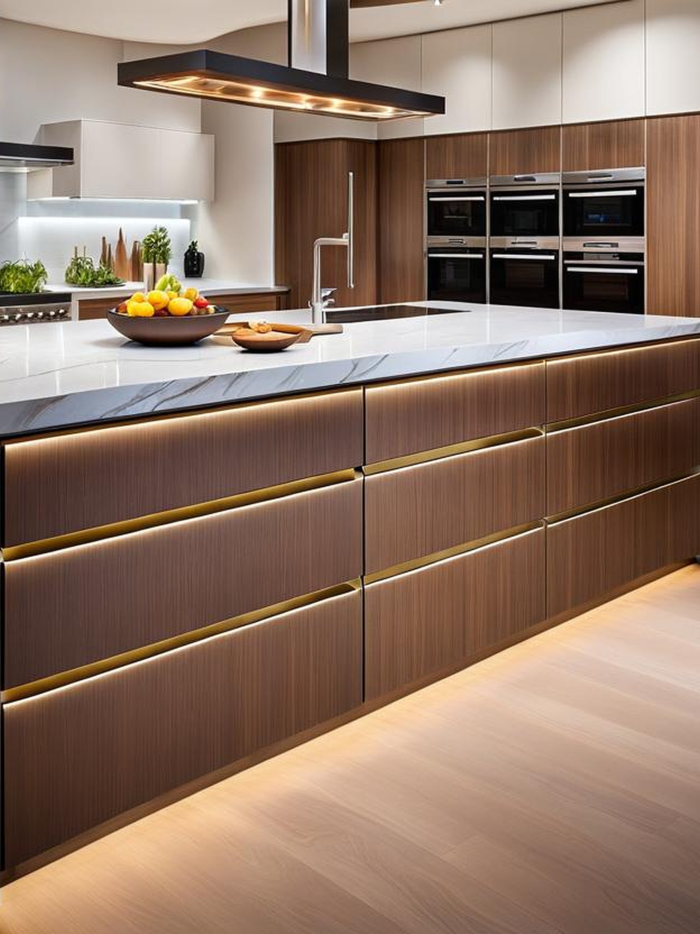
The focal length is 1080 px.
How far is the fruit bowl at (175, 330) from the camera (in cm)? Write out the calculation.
Edge pixels: (107, 319), (228, 318)
Actual size ≈ 33.4 cm
Apparent size = √((228 - 107)² + (319 - 318)²) = 121 px
Distance = focal length × actual size / apparent size = 1080 × 33.4 / 121 = 298.1 cm
